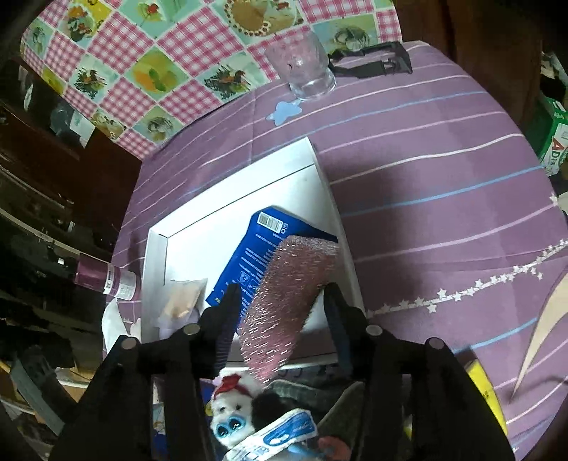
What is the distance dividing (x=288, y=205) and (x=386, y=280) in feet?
0.40

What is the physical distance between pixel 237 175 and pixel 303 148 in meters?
0.08

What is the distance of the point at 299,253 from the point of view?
0.480 feet

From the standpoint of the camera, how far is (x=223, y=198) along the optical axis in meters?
0.26

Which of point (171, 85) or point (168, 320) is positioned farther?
point (171, 85)

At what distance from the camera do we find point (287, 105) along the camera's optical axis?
30.6 centimetres

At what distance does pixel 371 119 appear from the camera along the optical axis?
0.707 feet

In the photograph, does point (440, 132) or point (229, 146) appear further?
point (229, 146)

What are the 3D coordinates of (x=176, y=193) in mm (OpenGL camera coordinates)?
(-196, 75, -371)

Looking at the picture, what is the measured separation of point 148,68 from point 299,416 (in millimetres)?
563

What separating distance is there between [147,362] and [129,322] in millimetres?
368

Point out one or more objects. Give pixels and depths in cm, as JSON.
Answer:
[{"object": "glittery pink sponge", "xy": [288, 284], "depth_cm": 13.9}, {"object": "plush toy", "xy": [231, 411], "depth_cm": 11.4}]

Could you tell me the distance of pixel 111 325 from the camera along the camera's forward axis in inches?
13.07

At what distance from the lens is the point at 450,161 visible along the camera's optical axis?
0.15m

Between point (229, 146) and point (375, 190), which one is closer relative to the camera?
point (375, 190)

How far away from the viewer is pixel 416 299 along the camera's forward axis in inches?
5.34

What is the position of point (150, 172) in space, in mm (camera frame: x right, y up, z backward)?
(-371, 174, -519)

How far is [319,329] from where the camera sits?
164 millimetres
